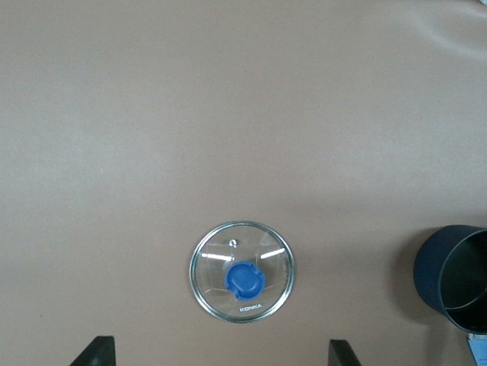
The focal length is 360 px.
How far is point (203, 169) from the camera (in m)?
0.58
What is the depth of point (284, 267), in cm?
61.1
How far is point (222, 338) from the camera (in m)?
0.62
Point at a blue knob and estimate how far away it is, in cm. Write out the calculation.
Location: (245, 279)
Opposite edges: (231, 267), (259, 295)
Size in the image = sqrt((259 - 231)^2 + (295 - 267)^2) = 40 px
Actual size: about 6.2 cm
Distance = focal length * actual size / size in the image = 360 * 6.2 / 40 = 55.8 cm
